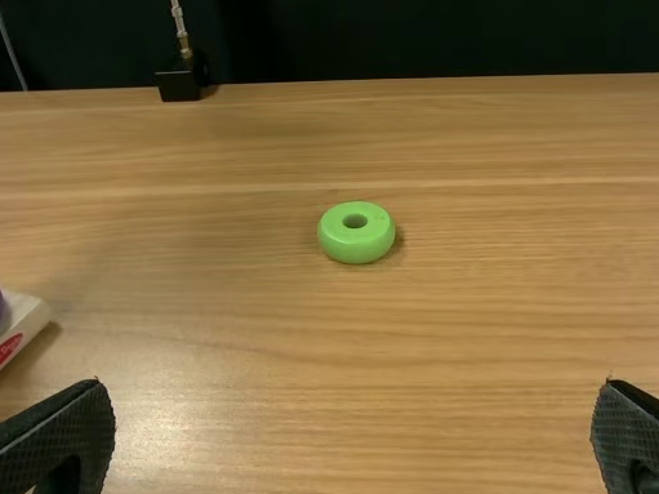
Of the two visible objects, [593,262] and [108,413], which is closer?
[108,413]

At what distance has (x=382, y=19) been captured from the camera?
66.6cm

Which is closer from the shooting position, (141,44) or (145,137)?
(145,137)

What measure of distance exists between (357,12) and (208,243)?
45.0 centimetres

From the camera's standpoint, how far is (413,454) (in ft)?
0.77

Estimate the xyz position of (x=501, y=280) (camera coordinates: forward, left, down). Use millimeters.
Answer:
(317, -110, 21)

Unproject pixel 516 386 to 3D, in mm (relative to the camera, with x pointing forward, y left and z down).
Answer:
(257, -97, 72)

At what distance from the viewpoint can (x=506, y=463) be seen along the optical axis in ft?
0.74

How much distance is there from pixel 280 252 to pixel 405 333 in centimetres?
11.1

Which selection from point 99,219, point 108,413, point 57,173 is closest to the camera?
point 108,413

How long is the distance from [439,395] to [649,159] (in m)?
0.31

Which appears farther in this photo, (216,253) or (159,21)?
(159,21)

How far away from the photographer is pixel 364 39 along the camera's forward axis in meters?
0.69

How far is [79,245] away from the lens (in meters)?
0.38

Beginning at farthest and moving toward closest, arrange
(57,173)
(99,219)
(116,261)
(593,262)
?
1. (57,173)
2. (99,219)
3. (116,261)
4. (593,262)

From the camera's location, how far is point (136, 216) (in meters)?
0.40

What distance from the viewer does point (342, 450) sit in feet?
0.78

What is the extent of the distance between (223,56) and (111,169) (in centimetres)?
33.7

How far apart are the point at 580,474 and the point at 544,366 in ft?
0.19

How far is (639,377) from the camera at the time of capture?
255 mm

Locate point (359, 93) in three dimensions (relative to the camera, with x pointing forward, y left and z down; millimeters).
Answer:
(561, -34, -175)

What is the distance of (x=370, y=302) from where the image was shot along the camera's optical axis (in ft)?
1.02

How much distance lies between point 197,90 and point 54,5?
12.89 inches
